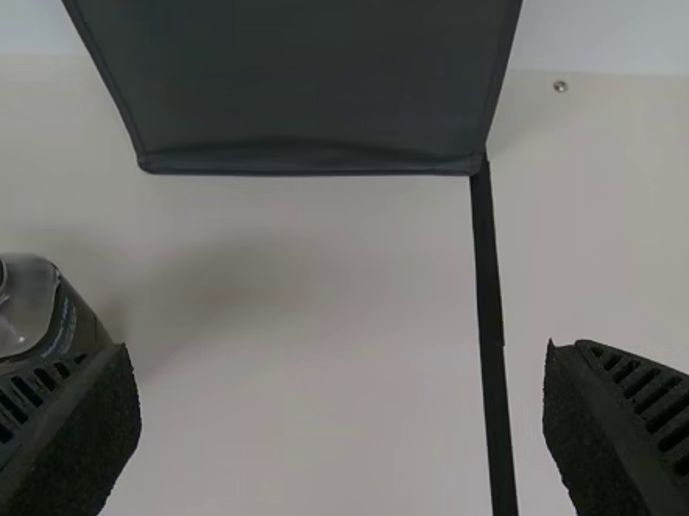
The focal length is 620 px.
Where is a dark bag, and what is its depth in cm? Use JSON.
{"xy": [247, 60], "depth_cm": 41.5}
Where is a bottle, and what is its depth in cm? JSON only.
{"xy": [7, 312], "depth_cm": 32.3}
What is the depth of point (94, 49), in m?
0.417
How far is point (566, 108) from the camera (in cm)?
58.0
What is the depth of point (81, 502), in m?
0.094
